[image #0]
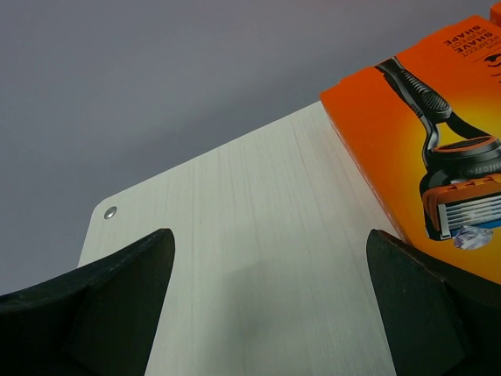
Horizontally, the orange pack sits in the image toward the right.
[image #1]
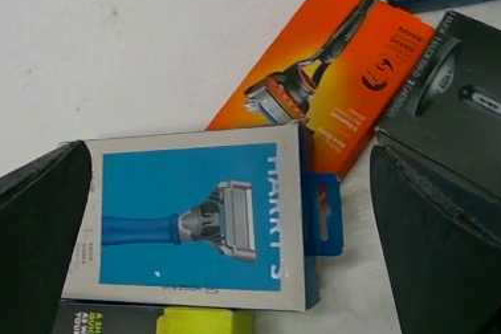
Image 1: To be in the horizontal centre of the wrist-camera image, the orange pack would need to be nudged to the left.
